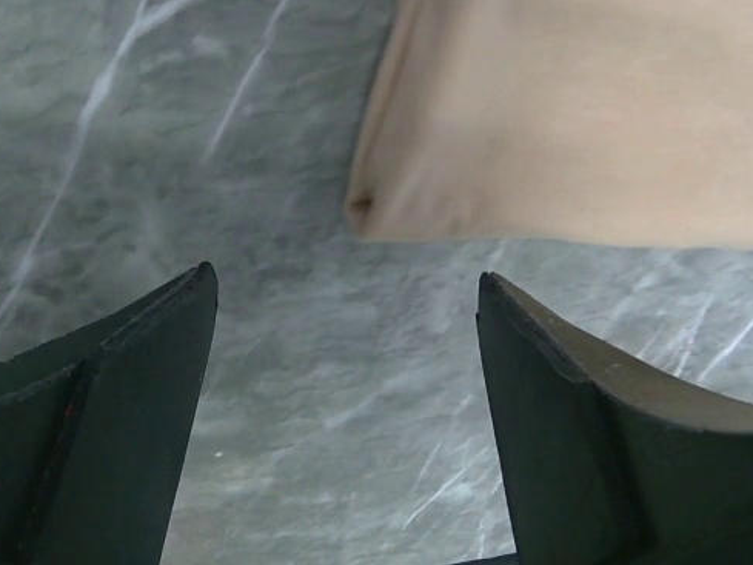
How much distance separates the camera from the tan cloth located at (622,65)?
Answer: The estimated depth of the tan cloth from the camera is 19.2 centimetres.
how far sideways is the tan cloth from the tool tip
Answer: The lateral offset of the tan cloth from the gripper fingertips is 8.6 centimetres to the right.
